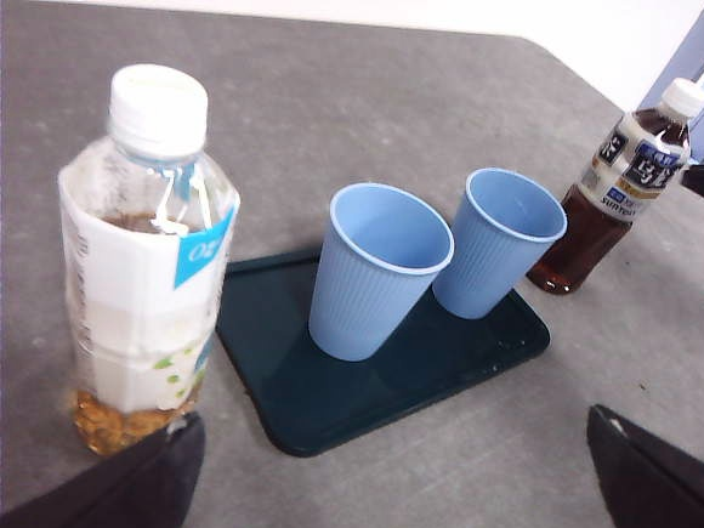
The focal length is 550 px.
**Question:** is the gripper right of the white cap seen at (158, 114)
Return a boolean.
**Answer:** true

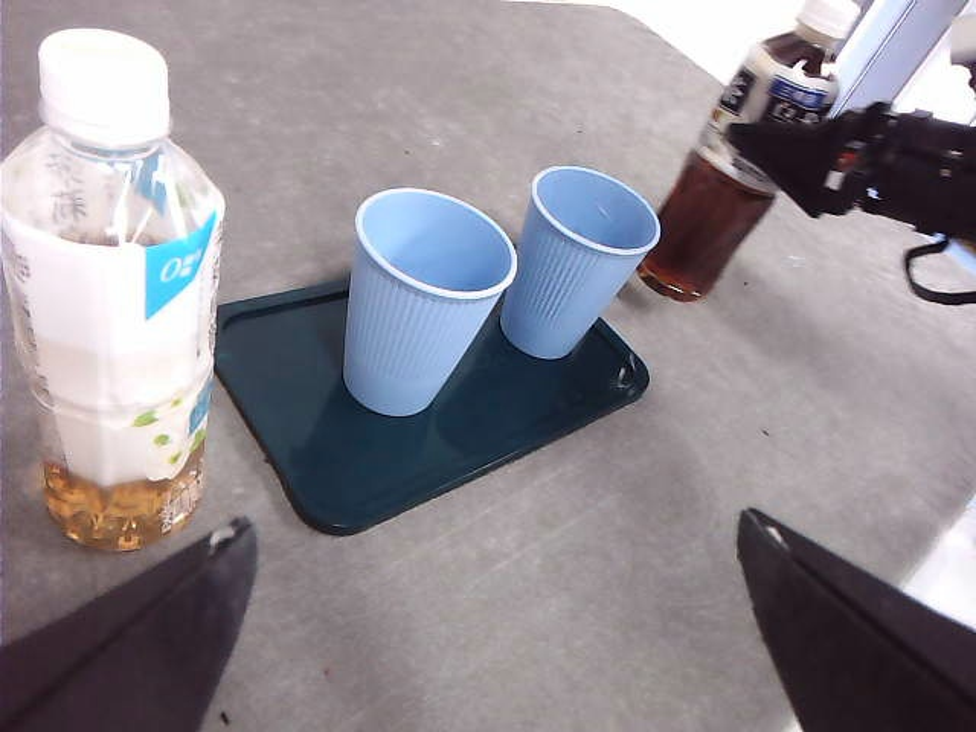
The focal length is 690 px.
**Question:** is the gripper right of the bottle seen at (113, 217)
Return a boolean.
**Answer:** true

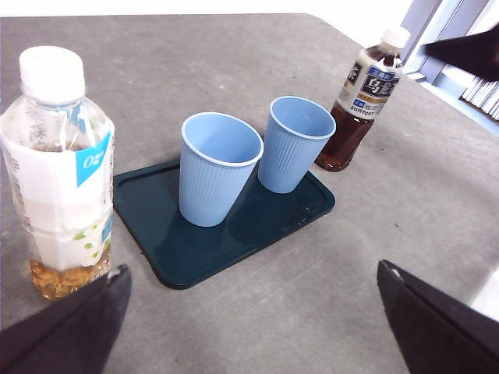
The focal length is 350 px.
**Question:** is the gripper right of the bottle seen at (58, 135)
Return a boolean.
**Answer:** true

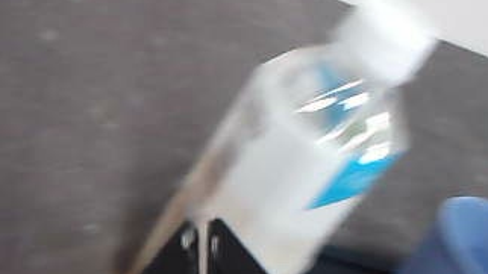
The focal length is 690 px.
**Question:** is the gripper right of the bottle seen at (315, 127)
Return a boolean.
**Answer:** false

